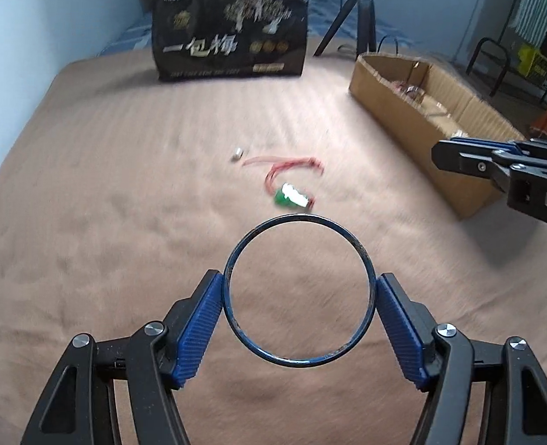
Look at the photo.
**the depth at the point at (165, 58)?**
It's 32.8cm away.

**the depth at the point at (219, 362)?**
It's 16.4cm away.

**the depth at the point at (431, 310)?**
It's 18.3cm away.

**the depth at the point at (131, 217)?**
It's 22.0cm away.

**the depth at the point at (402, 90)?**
It's 35.8cm away.

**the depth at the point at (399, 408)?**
It's 14.3cm away.

